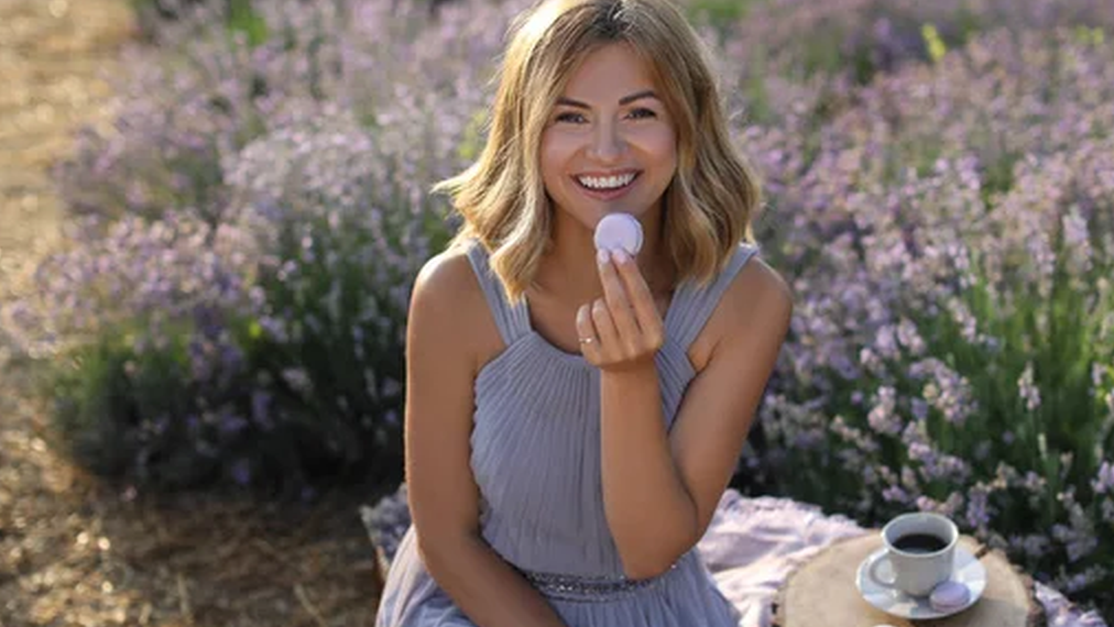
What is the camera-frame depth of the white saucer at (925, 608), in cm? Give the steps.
Opposite edges: (856, 586), (986, 580)
Real size across the view: about 22.4 cm
Size in the image = sqrt((986 - 856)^2 + (586 - 580)^2) = 130 px
Focal length: about 1510 px
Distance from the camera = focal length * real size / size in the image = 1510 * 22.4 / 130 = 260.2 cm
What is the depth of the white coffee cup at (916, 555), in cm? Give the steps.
Opposite edges: (920, 511), (920, 597)
Real size across the view: about 14.7 cm
Size in the image = 597 - 511 = 86 px
Distance from the camera = focal length * real size / size in the image = 1510 * 14.7 / 86 = 258.1 cm
